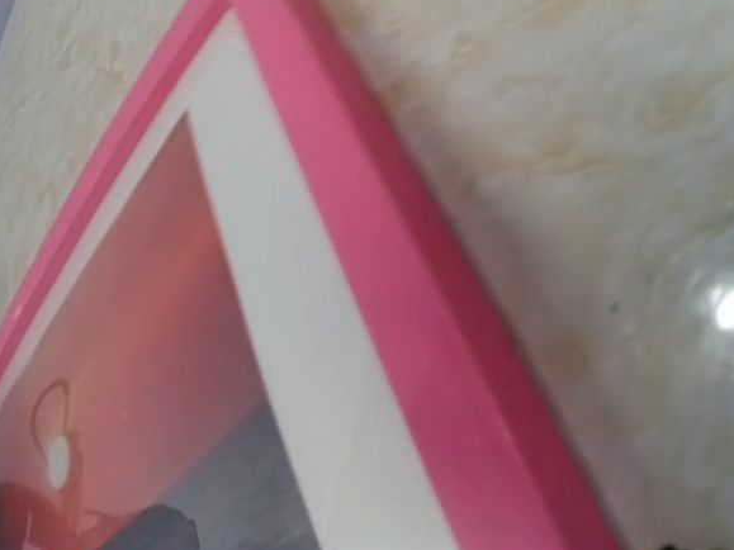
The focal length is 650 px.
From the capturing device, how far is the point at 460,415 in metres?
0.12

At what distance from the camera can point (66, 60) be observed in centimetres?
42.5

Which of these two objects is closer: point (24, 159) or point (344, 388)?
point (344, 388)

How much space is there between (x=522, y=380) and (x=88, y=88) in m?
0.35

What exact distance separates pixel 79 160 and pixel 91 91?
0.04 m

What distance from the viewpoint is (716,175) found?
10.9cm

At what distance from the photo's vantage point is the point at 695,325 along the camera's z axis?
107 millimetres

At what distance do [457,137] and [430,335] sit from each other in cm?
5.4

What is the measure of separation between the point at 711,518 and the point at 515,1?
0.12 m

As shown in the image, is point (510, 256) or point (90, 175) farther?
point (90, 175)

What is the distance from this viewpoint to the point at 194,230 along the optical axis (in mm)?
212

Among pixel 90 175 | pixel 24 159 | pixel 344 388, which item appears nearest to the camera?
pixel 344 388

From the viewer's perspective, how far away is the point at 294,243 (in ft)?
0.57

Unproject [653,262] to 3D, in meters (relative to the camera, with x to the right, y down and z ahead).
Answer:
(0.053, -0.002, 0.115)

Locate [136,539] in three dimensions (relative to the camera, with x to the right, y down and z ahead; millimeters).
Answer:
(-82, 95, 214)

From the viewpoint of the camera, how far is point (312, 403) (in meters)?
0.16

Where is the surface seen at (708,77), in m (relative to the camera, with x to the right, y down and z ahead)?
(0.065, -0.037, 0.112)

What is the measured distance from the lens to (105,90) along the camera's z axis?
0.35 m

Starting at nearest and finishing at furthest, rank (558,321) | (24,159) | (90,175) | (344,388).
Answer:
(558,321) → (344,388) → (90,175) → (24,159)

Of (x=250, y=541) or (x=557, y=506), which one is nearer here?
(x=557, y=506)

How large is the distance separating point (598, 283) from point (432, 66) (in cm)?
7.6

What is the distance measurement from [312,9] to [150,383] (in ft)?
0.46

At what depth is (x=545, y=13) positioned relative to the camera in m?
0.14
